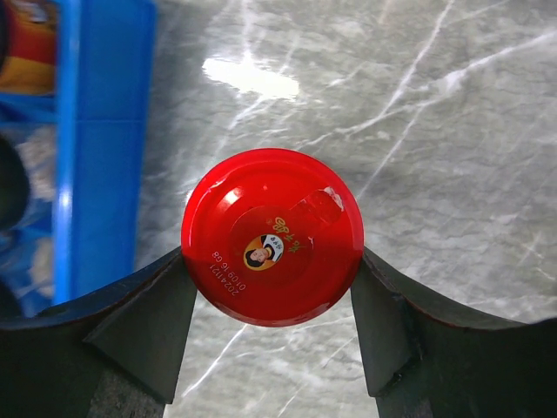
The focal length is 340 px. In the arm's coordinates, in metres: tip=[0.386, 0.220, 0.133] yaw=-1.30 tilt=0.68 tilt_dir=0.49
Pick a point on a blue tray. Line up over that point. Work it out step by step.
Blue tray: pixel (99, 104)
Where the gripper would land: (272, 249)
Gap right in the image ≈ -0.120 m
Gap up in the image ≈ 0.068 m
Image right, in the arm's axes = (cos(yaw), sin(yaw)) = (cos(-1.30), sin(-1.30)) = (0.267, -0.964)
Image up, in the arm's axes = (-sin(yaw), cos(yaw)) = (0.964, 0.267)
Move = gap right * image right + gap up * image up = -0.120 * (0.267, -0.964) + 0.068 * (0.964, 0.267) = (0.034, 0.134) m
Goal = tip + move = (0.386, 0.220) + (0.034, 0.134) = (0.420, 0.354) m
Length of the move = sqrt(0.034^2 + 0.134^2) = 0.138 m
Lined up already (within 0.02 m)? 0.138 >= 0.02, so no
